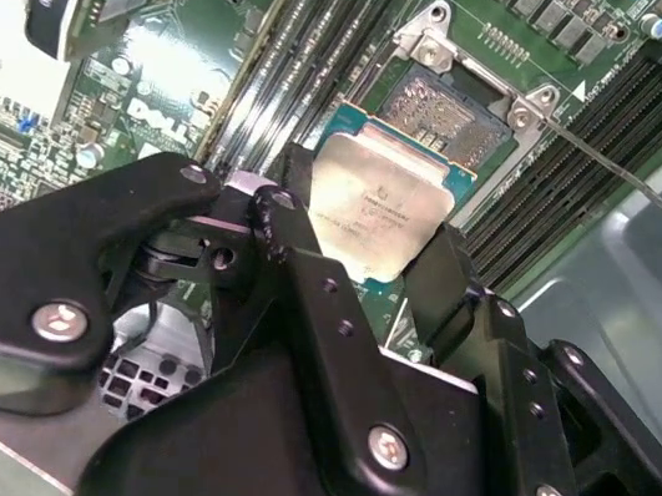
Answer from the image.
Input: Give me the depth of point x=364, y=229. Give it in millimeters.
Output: It's 149 mm away.
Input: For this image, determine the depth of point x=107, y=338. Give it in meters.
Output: Roughly 0.063 m.
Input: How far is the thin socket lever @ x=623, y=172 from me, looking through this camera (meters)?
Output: I'd estimate 0.207 m.
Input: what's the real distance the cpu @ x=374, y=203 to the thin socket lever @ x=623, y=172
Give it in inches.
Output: Roughly 5.1 in in a straight line.
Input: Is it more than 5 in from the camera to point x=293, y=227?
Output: No
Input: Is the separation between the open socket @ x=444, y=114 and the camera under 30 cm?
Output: Yes
